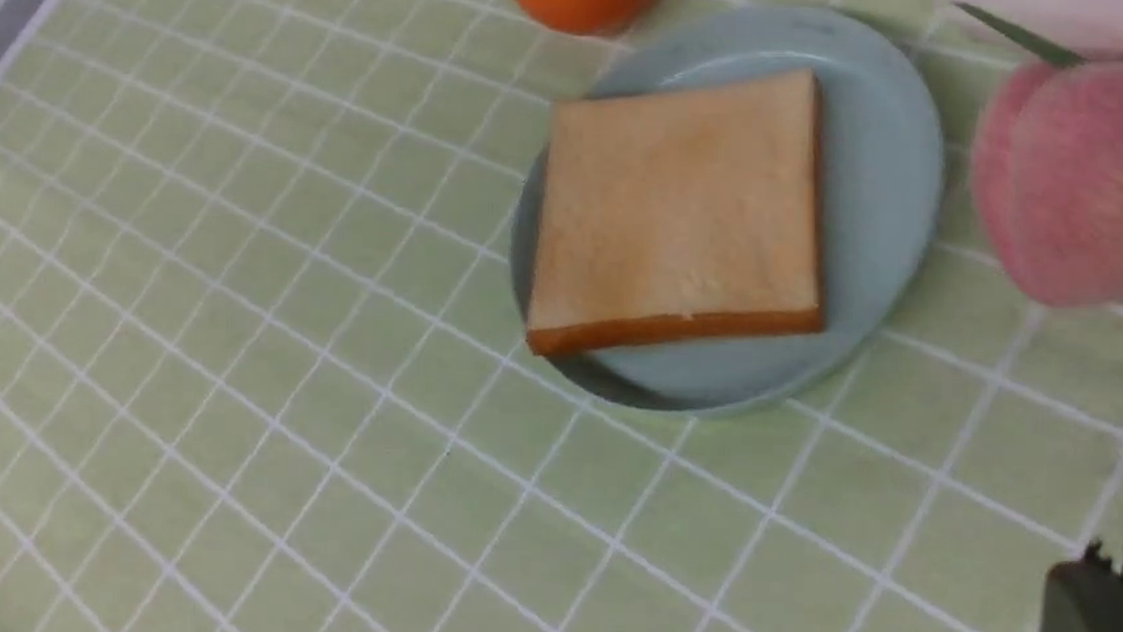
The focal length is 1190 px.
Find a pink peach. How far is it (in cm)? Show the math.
Position in the image: (1107, 137)
Opposite edges: (1104, 62), (1109, 301)
Apparent size = sqrt((1109 - 1104)^2 + (301 - 62)^2) = 239 px
Real size ≈ 7.5 cm
Distance from the camera = focal length * real size / apparent size = 1190 * 7.5 / 239 = 37.3 cm
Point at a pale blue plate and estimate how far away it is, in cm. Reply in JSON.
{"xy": [698, 377], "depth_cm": 46.2}
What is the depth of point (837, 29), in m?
0.495
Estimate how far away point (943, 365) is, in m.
0.426
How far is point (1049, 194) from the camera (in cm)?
36.6
